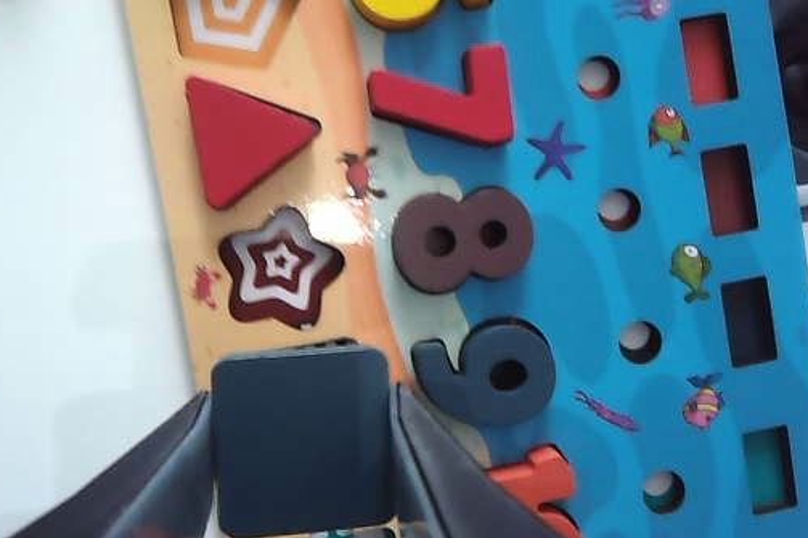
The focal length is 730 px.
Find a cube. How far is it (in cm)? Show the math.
Pixel: (302, 439)
Endpoints: (294, 349), (312, 532)
Size in pixels = √((312 − 294)² + (532 − 349)²) = 184 px
True size ≈ 2.9 cm
Distance from the camera = focal length × true size / size in pixels = 730 × 2.9 / 184 = 11.5 cm
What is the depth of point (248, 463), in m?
0.113
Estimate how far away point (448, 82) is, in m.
0.213
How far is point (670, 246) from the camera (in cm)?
21.7
